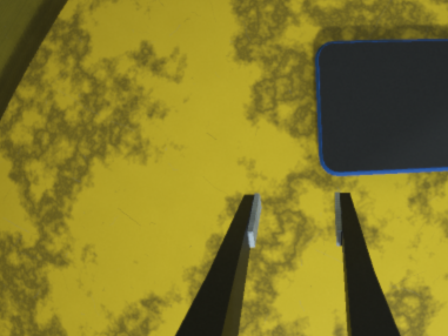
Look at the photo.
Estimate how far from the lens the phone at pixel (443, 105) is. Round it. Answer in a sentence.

Seen from the camera, the phone at pixel (443, 105) lies at a depth of 23 cm.

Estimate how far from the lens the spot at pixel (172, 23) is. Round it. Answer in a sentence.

Seen from the camera, the spot at pixel (172, 23) lies at a depth of 28 cm.

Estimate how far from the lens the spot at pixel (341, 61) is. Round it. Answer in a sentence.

Seen from the camera, the spot at pixel (341, 61) lies at a depth of 24 cm.

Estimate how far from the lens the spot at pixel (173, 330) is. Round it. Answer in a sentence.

Seen from the camera, the spot at pixel (173, 330) lies at a depth of 26 cm.

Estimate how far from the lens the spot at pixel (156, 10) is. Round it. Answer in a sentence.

Seen from the camera, the spot at pixel (156, 10) lies at a depth of 28 cm.

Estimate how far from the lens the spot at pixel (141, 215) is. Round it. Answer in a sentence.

Seen from the camera, the spot at pixel (141, 215) lies at a depth of 27 cm.

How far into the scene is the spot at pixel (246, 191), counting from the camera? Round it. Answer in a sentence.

The z-distance from the camera to the spot at pixel (246, 191) is 26 cm.

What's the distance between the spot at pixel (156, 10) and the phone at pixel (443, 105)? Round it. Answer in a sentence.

The spot at pixel (156, 10) and the phone at pixel (443, 105) sit about 18 cm from each other.

